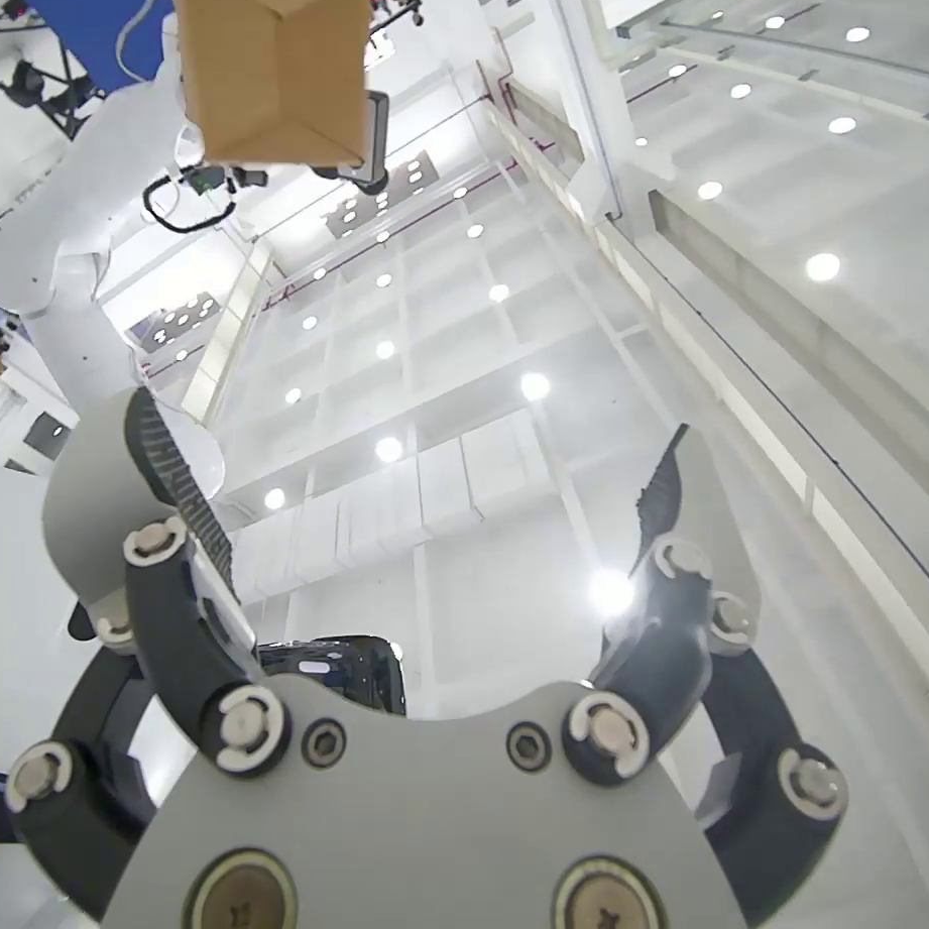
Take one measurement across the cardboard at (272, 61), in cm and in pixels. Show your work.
Actual size ≈ 8.3 cm
Edges: (182, 58), (362, 65)
Size in pixels = √((362 − 182)² + (65 − 58)²) = 180 px
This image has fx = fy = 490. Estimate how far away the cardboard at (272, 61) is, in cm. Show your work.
Depth = focal length × actual size / size in pixels = 490 × 8.3 / 180 = 22.6 cm
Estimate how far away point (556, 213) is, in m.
7.885
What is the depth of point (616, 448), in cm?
592.6
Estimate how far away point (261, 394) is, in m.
8.214
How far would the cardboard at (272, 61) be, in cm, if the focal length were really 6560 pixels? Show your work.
Depth = focal length × actual size / size in pixels = 6560 × 8.3 / 180 = 302.5 cm
